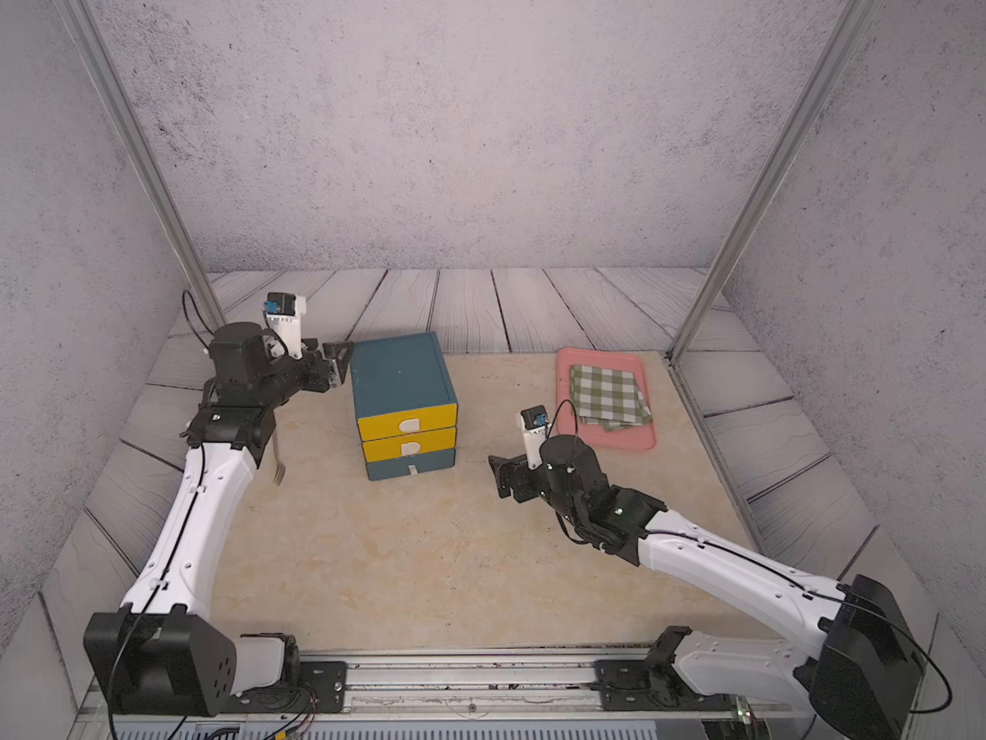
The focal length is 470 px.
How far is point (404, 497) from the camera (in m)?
0.975
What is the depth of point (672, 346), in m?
1.246
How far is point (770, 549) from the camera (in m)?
0.937
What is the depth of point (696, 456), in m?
1.036
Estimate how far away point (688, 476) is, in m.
1.007
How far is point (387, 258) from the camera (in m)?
1.063
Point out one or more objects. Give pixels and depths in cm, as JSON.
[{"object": "green checked cloth", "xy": [605, 397], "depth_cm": 112.7}, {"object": "pink tray", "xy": [602, 393], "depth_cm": 113.9}]
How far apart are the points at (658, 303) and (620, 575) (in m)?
0.666
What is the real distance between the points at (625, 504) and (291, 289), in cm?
87.9
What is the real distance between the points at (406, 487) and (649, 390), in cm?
65.1
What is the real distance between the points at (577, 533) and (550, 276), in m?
0.684
